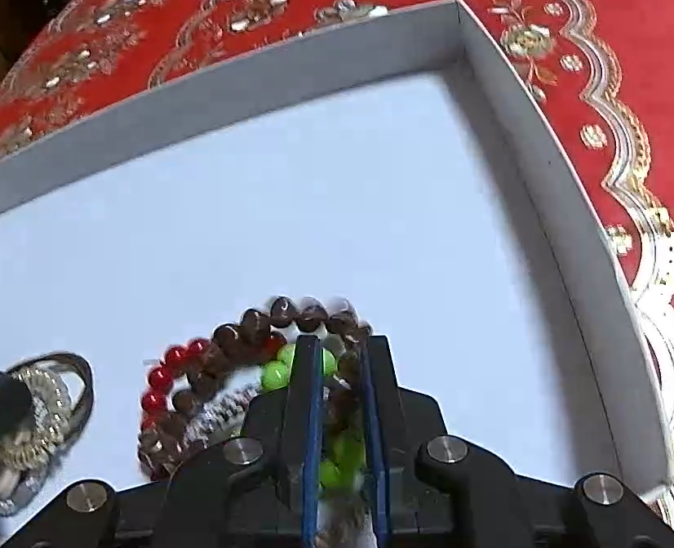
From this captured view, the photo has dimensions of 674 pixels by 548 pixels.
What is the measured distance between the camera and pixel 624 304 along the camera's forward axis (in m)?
0.11

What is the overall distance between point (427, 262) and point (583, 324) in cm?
5.8

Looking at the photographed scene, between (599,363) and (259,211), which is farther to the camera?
(259,211)

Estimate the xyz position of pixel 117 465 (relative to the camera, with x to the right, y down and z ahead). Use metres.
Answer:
(-0.079, 0.071, 0.162)

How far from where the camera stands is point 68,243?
23.8 centimetres

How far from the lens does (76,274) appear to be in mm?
223

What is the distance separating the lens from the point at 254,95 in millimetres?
235

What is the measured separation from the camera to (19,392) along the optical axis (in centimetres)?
15.9

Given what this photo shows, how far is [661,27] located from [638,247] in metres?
0.14

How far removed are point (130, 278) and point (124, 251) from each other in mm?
18

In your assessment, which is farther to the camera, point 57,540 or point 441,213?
point 441,213

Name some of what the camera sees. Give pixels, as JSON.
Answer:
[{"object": "red bracelet", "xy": [171, 364]}, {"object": "dark bead bracelet", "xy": [302, 315]}]

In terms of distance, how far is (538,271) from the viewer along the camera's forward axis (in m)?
0.16

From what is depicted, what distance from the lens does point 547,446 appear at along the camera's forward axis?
12.9cm

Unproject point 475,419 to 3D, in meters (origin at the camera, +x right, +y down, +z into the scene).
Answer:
(0.040, 0.043, 0.140)

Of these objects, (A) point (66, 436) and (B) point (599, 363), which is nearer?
(B) point (599, 363)

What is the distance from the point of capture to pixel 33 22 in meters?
0.69

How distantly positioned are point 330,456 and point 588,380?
7.7cm
